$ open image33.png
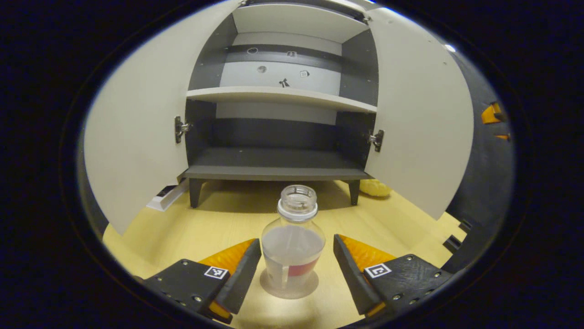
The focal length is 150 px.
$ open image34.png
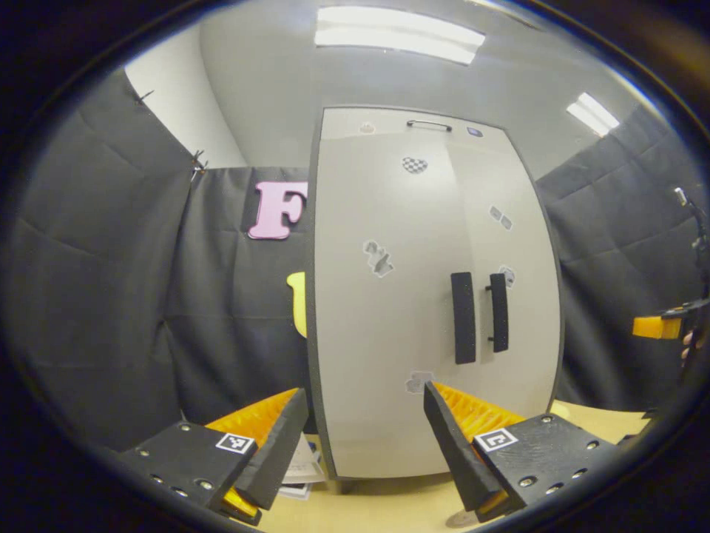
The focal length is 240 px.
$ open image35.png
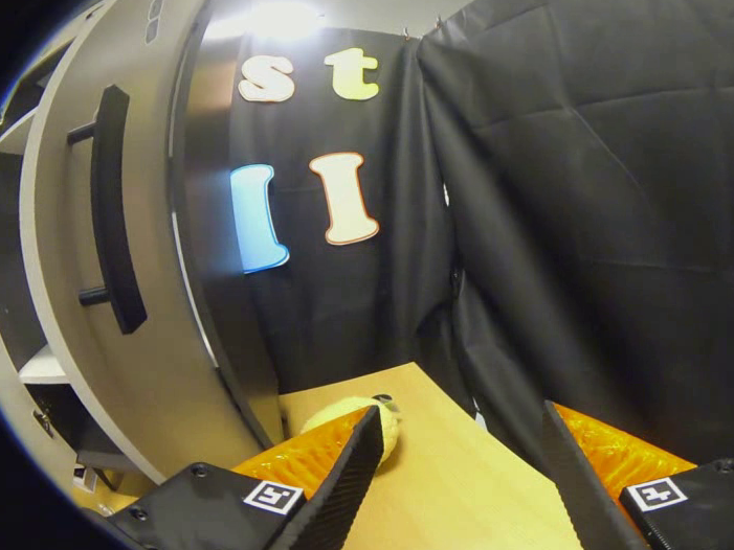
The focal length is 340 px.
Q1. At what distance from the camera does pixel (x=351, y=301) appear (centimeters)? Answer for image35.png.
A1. Depth: 98.7 cm.

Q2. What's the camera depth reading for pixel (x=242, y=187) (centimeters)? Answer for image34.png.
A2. I'd estimate 97.6 cm.

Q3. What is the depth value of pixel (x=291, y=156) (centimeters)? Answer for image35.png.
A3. The depth is 89.5 cm.

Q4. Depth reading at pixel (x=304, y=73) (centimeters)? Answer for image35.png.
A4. 90.7 cm, roughly.

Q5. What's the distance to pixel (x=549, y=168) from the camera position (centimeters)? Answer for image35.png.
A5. It's roughly 62.0 cm from the lens.

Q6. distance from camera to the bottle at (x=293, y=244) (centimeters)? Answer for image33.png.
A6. Maybe 10.4 cm.

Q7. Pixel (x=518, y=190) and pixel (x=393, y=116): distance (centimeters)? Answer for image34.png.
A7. Approximately 36.4 cm.

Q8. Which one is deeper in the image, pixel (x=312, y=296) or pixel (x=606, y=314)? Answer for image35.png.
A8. I think pixel (x=312, y=296).

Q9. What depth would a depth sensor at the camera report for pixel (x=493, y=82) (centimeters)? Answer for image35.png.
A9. Its depth is about 73.6 cm.

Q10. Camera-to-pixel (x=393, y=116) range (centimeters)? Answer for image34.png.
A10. About 46.3 cm from the camera.

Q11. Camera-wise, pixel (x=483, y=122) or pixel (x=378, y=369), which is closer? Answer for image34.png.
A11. It's pixel (x=378, y=369).

